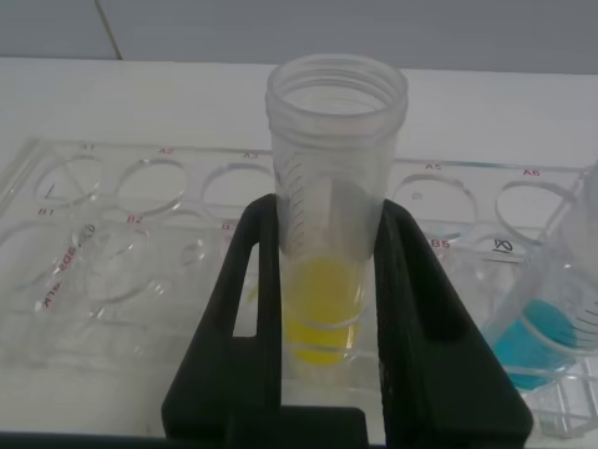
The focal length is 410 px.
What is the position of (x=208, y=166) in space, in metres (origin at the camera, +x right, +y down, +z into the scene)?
(-0.059, -0.038, 0.262)

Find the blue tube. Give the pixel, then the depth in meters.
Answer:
(594, 276), 0.107 meters

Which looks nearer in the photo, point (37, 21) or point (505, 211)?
point (505, 211)

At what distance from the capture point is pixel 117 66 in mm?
332

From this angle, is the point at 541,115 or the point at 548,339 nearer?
the point at 548,339

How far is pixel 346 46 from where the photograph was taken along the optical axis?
1.003 feet

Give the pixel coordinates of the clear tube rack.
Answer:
(57, 267)

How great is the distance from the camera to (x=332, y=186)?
4.13 inches

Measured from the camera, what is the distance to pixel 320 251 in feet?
0.379

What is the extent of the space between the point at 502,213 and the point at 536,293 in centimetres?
11.6

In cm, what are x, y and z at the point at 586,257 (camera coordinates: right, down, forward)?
(7.6, 0.9, 10.8)

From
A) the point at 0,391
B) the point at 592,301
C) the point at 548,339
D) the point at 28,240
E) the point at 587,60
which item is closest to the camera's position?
the point at 592,301

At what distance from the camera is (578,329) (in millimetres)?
120

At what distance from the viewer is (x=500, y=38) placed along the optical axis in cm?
28.8

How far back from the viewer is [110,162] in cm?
26.6

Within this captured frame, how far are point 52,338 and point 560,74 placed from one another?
0.377 meters

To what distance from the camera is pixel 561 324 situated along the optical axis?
4.86 inches

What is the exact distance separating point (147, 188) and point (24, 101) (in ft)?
0.498

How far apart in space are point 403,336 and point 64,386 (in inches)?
6.67
